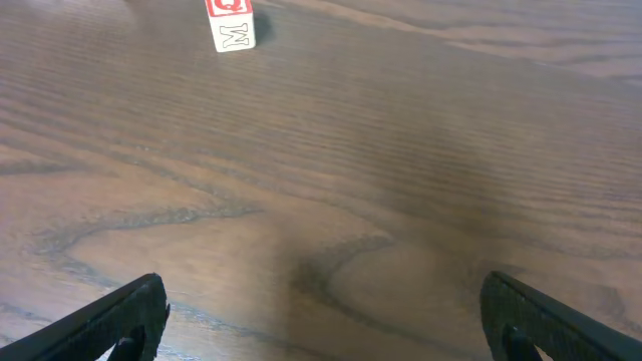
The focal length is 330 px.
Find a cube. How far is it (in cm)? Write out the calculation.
Pixel: (237, 33)
Edge pixels: (211, 26), (253, 21)
Apparent span = √((253 − 211)² + (26 − 21)²) = 42 px
True span ≈ 2.9 cm
Distance = focal length × true span ÷ apparent span = 330 × 2.9 ÷ 42 = 22.8 cm
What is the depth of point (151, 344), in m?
0.091
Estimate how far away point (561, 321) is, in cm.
6.5
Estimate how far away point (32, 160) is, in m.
0.192
